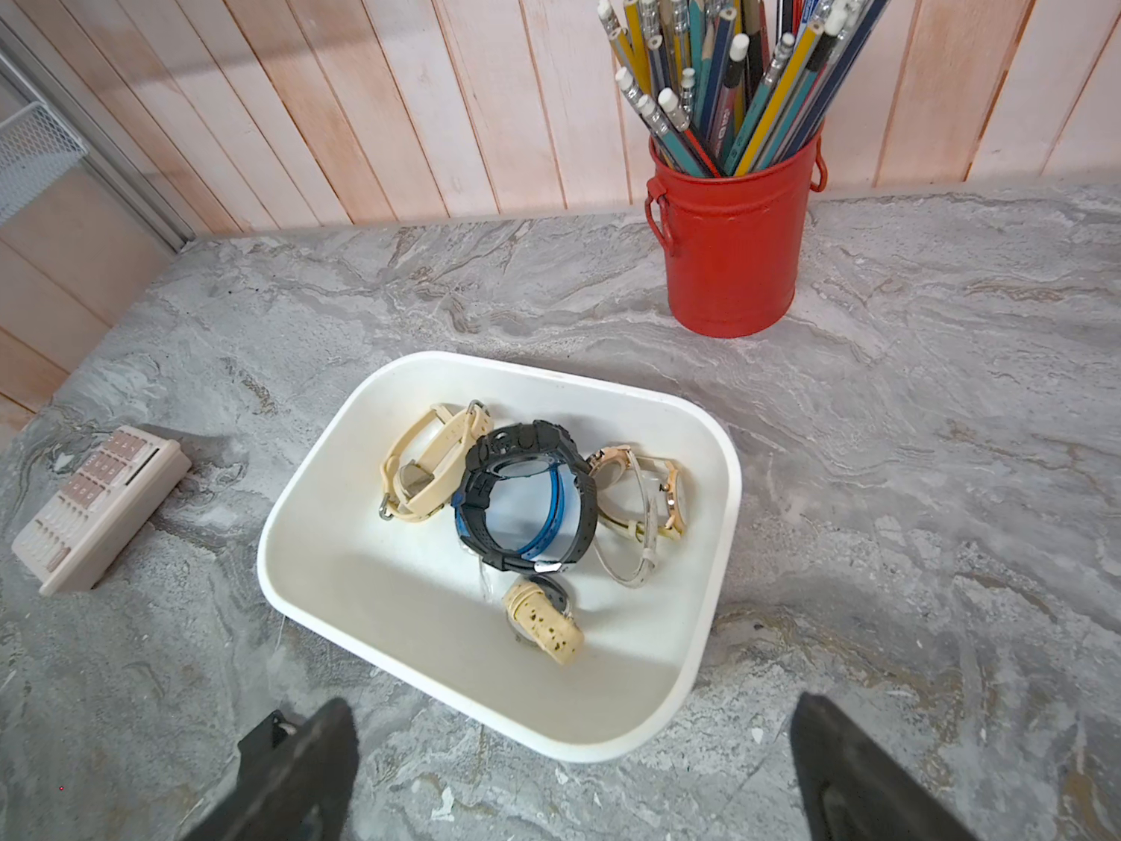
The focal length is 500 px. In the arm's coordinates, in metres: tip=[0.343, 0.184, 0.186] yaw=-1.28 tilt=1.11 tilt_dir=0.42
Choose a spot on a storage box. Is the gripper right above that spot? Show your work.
Storage box: at (436, 612)
Going straight down, the gripper lands at: (676, 793)
Gap right in the picture ≈ -0.135 m
Gap up in the picture ≈ 0.086 m
Picture right, in the arm's axes = (cos(yaw), sin(yaw)) = (cos(-1.28), sin(-1.28)) = (0.287, -0.958)
Picture up, in the arm's axes = (-sin(yaw), cos(yaw)) = (0.958, 0.287)
Move = gap right · picture right + gap up · picture up = -0.135 · (0.287, -0.958) + 0.086 · (0.958, 0.287) = (0.044, 0.154) m
Target = tip + move = (0.343, 0.184) + (0.044, 0.154) = (0.387, 0.338) m
Distance to move = √(0.044² + 0.154²) = 0.160 m
Lined up (within 0.02 m)? 0.160 ≥ 0.02, so no
